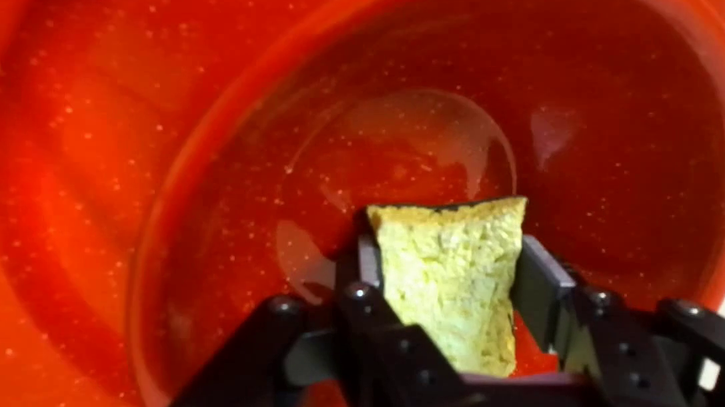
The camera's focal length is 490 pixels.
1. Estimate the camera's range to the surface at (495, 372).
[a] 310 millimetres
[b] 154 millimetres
b
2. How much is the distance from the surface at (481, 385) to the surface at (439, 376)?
12 millimetres
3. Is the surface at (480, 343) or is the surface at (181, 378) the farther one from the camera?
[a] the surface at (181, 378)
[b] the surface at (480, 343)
b
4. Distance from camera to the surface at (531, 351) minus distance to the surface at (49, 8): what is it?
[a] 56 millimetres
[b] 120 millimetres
a
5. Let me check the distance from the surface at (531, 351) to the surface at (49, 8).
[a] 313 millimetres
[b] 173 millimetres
b
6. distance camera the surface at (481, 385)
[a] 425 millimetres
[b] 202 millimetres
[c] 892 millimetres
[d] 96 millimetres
d
